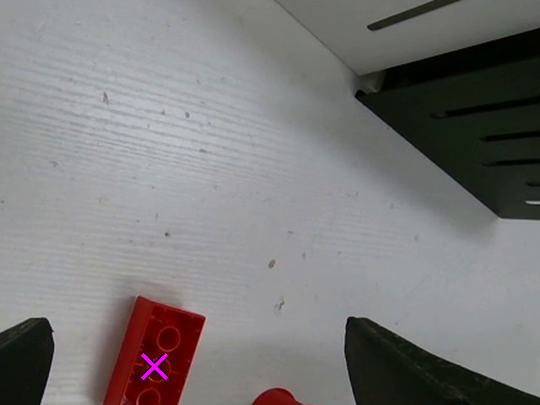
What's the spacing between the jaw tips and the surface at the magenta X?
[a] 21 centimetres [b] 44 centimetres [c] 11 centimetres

[c] 11 centimetres

